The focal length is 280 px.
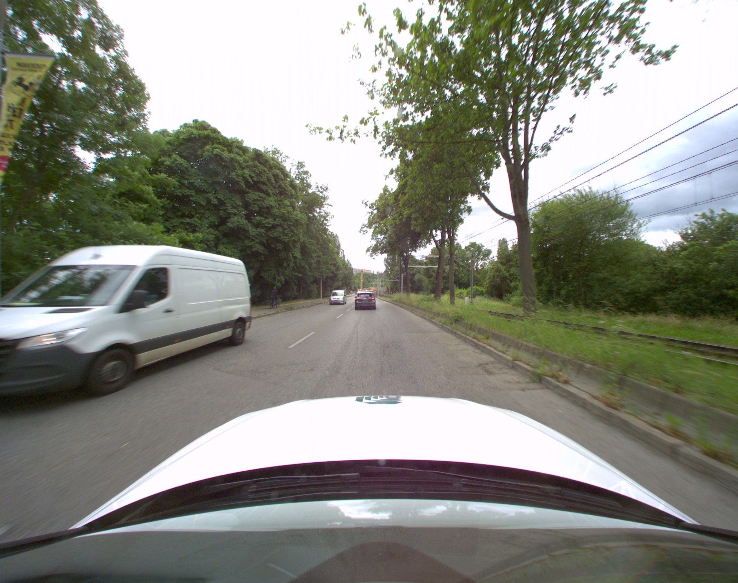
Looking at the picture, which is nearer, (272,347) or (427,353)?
(427,353)

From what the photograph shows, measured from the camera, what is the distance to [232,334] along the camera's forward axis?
8170 millimetres

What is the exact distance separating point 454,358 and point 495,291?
38812mm

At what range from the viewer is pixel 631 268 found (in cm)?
2326

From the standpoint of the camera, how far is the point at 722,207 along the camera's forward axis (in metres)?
14.2

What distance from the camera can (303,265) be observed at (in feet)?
111

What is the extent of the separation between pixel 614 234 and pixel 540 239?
5.88 meters

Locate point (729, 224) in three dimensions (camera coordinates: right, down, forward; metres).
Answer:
(17.80, -3.24, 13.39)

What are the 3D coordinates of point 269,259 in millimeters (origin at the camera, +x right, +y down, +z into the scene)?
(-8606, -2704, 24395)

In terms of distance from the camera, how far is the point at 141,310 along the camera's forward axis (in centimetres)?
510

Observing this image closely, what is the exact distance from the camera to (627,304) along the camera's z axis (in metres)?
18.8

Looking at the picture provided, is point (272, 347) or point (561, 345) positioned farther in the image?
point (272, 347)

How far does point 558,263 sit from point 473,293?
1225 centimetres

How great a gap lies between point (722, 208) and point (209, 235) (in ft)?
100

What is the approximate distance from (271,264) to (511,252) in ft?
110

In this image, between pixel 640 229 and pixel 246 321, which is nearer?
pixel 246 321

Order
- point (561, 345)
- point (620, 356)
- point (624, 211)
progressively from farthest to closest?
point (624, 211) → point (561, 345) → point (620, 356)

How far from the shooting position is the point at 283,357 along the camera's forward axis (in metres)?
6.49

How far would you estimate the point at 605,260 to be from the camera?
71.3 ft

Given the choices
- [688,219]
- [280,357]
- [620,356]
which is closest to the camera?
[620,356]

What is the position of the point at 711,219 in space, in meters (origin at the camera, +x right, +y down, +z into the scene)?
(17.80, -3.71, 14.13)

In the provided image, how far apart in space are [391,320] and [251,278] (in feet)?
25.3

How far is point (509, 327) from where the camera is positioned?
274 inches
